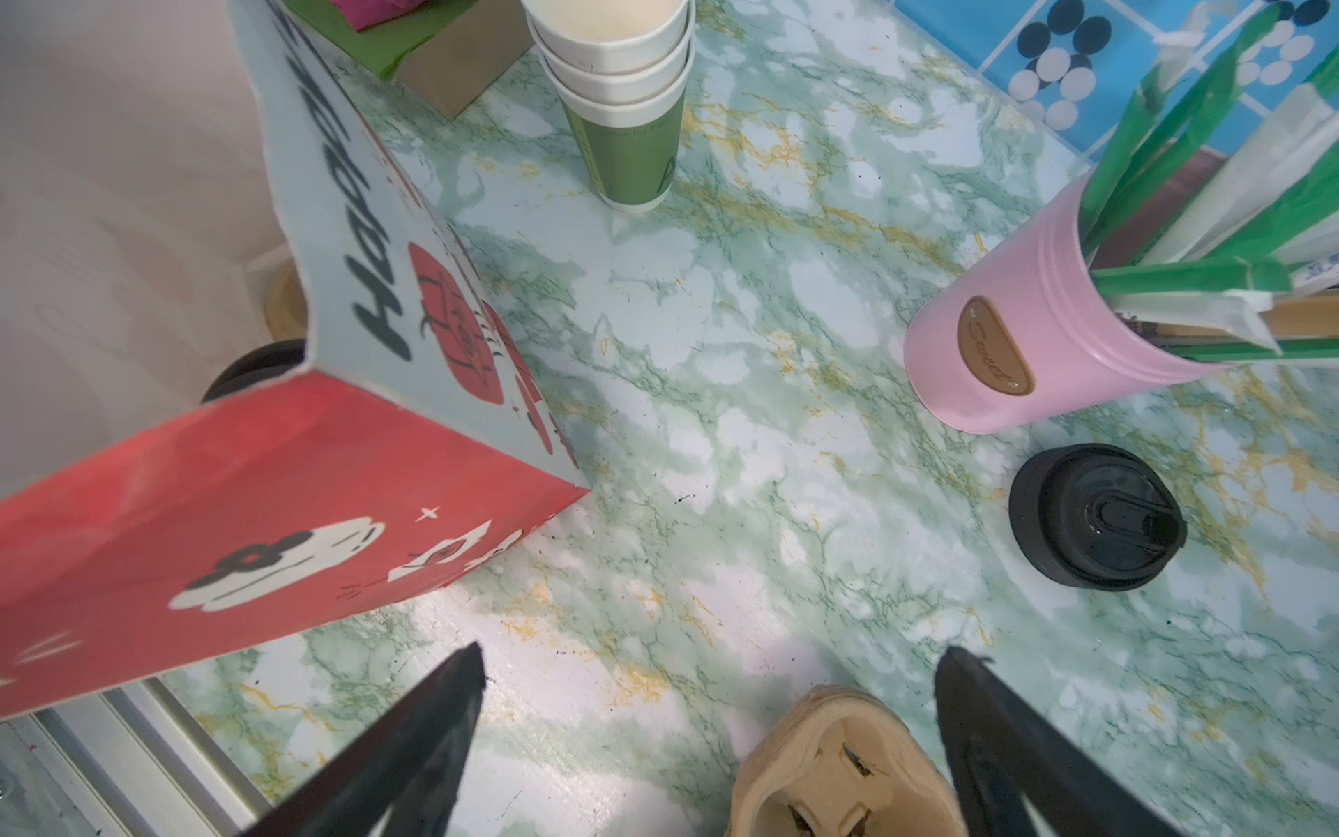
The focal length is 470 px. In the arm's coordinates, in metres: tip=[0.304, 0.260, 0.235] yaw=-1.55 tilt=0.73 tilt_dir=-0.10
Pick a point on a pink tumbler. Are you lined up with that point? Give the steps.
Pink tumbler: pixel (1020, 350)
Spot straight below the gripper: (662, 583)
Error right in the image ≈ 0.181 m
Error up in the image ≈ 0.117 m
Image right, in the arm's axes = (cos(yaw), sin(yaw)) = (cos(-1.55), sin(-1.55)) = (0.021, -1.000)
Image up, in the arm's axes = (-sin(yaw), cos(yaw)) = (1.000, 0.021)
Move = error right · image right + error up · image up = 0.181 · (0.021, -1.000) + 0.117 · (1.000, 0.021) = (0.121, -0.179) m
Goal = tip + move = (0.304, 0.260) + (0.121, -0.179) = (0.425, 0.081) m
Distance to move = √(0.121² + (-0.179)²) = 0.216 m
Lined up (within 0.02 m)? 0.216 ≥ 0.02, so no
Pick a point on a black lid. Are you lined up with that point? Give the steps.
Black lid: pixel (1095, 513)
Spot straight below the gripper: (662, 583)
Error right in the image ≈ 0.275 m
Error up in the image ≈ 0.042 m
Image right, in the arm's axes = (cos(yaw), sin(yaw)) = (cos(-1.55), sin(-1.55)) = (0.021, -1.000)
Image up, in the arm's axes = (-sin(yaw), cos(yaw)) = (1.000, 0.021)
Move = error right · image right + error up · image up = 0.275 · (0.021, -1.000) + 0.042 · (1.000, 0.021) = (0.048, -0.274) m
Goal = tip + move = (0.304, 0.260) + (0.048, -0.274) = (0.352, -0.014) m
Distance to move = √(0.048² + (-0.274)²) = 0.278 m
Lined up (within 0.02 m)? 0.278 ≥ 0.02, so no
